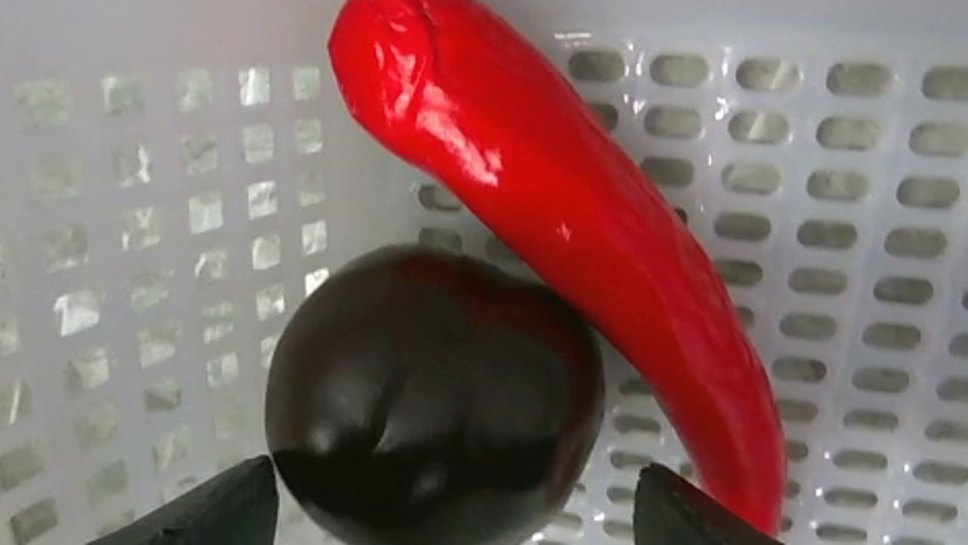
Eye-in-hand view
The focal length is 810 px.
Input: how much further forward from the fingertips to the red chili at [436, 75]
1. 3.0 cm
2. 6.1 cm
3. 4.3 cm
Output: 3
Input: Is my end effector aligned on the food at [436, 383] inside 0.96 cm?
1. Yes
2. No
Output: 2
